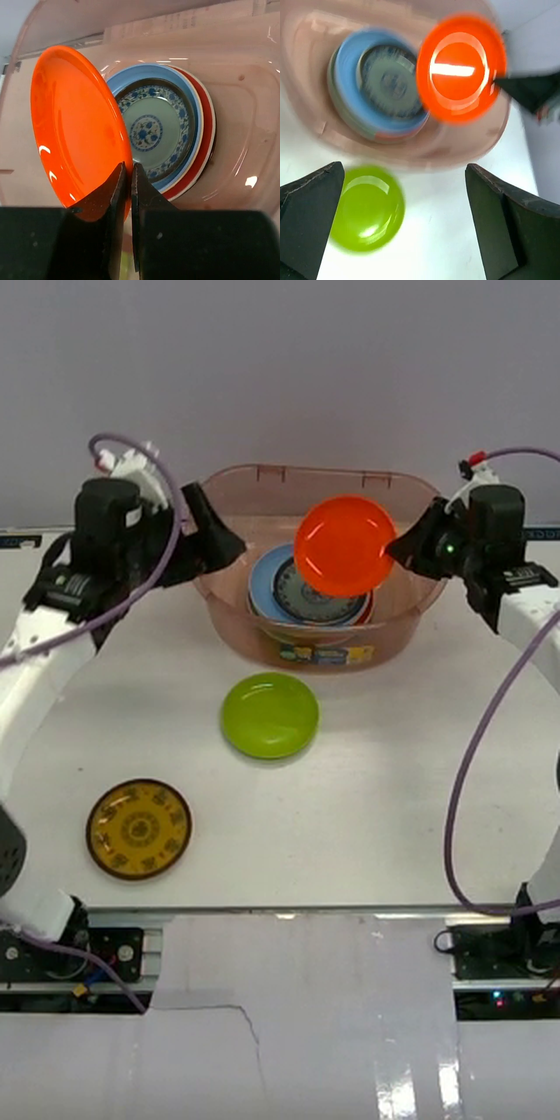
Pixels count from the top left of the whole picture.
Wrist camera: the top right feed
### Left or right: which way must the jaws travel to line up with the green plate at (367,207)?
left

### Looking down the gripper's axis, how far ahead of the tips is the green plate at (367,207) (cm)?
around 8.7 cm

